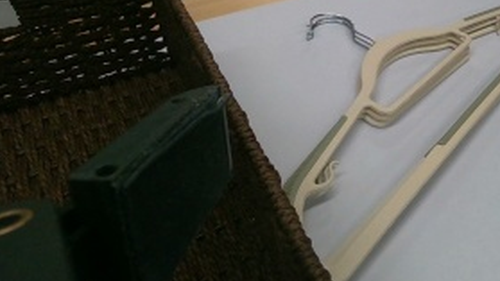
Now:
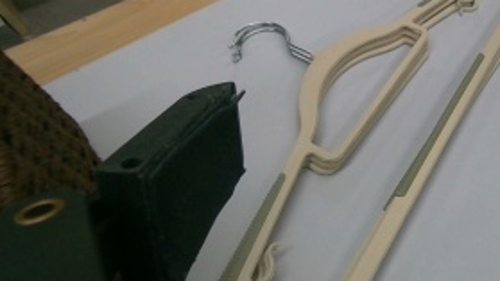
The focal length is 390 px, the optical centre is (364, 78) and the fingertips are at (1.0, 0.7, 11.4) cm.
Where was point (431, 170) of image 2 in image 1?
[465, 135]
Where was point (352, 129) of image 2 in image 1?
[403, 95]
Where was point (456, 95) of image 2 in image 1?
[491, 85]
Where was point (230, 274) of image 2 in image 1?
[297, 177]
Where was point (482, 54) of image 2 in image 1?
out of view
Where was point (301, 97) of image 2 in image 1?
[363, 68]
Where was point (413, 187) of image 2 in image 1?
[450, 142]
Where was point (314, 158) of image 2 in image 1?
[370, 110]
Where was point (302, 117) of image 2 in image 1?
[363, 80]
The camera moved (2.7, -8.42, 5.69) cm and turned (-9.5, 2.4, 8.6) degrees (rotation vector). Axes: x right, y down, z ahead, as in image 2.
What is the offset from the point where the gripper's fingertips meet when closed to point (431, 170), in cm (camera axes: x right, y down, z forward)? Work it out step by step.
Same point in image 1: (465, 135)
Lens distortion: small
Without the rotation = (465, 135) rotated by (9.5, -2.4, -8.6) degrees = (450, 56)
Disparity in y = 56 - 170 = -114 px
Pixels from centre = 56 - 78 = -22 px
Depth = (focal length * move down - pixels from centre * move ahead) / disparity = (390 * (-8.42) - (-22) * 5.69) / (-114) = (-3283.8 - (-125.18)) / (-114) = -3158.62 / (-114) = 27.7 cm
Right of the camera = (x - centre x) * depth / focal length = (431 - 364) * 27.7 / 390 = 4.8 cm
Down from the camera = (y - centre y) * depth / focal length = (170 - 78) * 27.7 / 390 = 6.5 cm
Offset = (right, down, depth) - fingertips = (4.8, 6.5, 27.7) - (1.0, 0.7, 11.4) = (3.8, 5.8, 16.3) cm
If I closed now, would that point be between the fingertips? no
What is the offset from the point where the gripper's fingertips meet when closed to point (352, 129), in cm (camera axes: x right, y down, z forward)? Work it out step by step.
Same point in image 1: (403, 95)
Lens distortion: small
Without the rotation = (403, 95) rotated by (9.5, -2.4, -8.6) degrees = (384, 26)
Disparity in y = 26 - 129 = -103 px
Pixels from centre = 26 - 78 = -52 px
Depth = (focal length * move down - pixels from centre * move ahead) / disparity = (390 * (-8.42) - (-52) * 5.69) / (-103) = (-3283.8 - (-295.88)) / (-103) = -2987.92 / (-103) = 29.0 cm
Right of the camera = (x - centre x) * depth / focal length = (352 - 364) * 29.0 / 390 = -0.9 cm
Down from the camera = (y - centre y) * depth / focal length = (129 - 78) * 29.0 / 390 = 3.8 cm
Offset = (right, down, depth) - fingertips = (-0.9, 3.8, 29.0) - (1.0, 0.7, 11.4) = (-1.9, 3.1, 17.6) cm
If I closed now, would that point be between the fingertips? no
